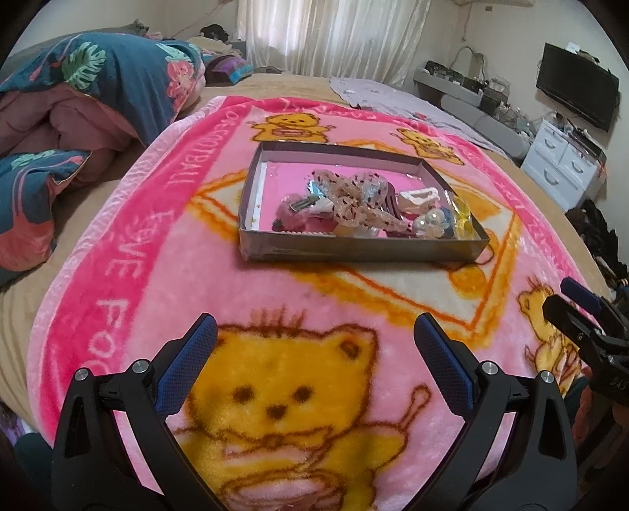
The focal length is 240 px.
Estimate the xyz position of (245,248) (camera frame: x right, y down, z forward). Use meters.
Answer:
(-0.065, -0.002, 0.223)

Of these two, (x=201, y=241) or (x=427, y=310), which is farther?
(x=201, y=241)

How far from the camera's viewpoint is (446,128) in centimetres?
77.7

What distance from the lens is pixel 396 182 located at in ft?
1.287

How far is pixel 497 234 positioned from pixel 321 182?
32.6 cm

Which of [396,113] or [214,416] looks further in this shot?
[396,113]

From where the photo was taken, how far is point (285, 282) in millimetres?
222

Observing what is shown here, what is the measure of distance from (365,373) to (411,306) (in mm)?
86

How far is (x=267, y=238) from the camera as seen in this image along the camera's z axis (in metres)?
0.213

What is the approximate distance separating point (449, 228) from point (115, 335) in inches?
15.60

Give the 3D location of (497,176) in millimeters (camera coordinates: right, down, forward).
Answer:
(544, -219, 541)

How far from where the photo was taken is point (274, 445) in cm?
12.2

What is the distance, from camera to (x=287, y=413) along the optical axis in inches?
5.47

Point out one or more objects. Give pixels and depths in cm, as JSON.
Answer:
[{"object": "pink teddy-bear fleece blanket", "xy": [157, 299], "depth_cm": 19.0}]

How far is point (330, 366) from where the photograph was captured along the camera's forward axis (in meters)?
0.169

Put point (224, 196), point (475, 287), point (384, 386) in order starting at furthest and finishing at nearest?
1. point (224, 196)
2. point (475, 287)
3. point (384, 386)

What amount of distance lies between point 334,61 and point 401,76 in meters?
0.845

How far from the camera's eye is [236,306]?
0.198 meters
